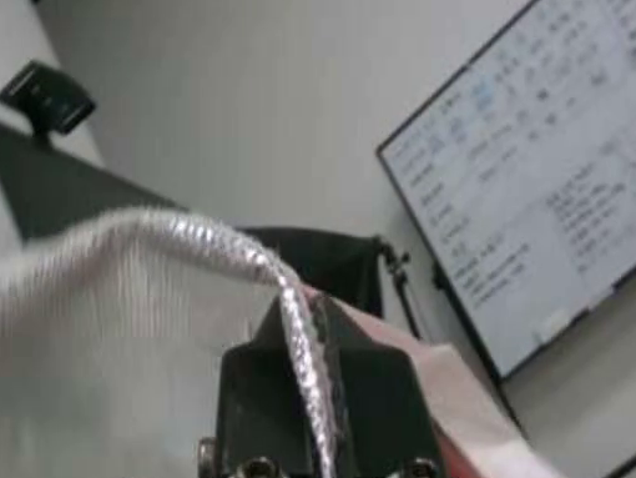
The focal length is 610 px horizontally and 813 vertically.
| camera depth of the surface at (619, 5) | 2.47 m |
| range to the surface at (274, 342) | 0.12 m |
| the surface at (94, 50) observed depth | 2.84 m |
| depth to the surface at (268, 199) | 2.71 m |
| estimated depth of the surface at (555, 375) | 2.72 m |
| the surface at (503, 36) range from camera | 2.51 m |
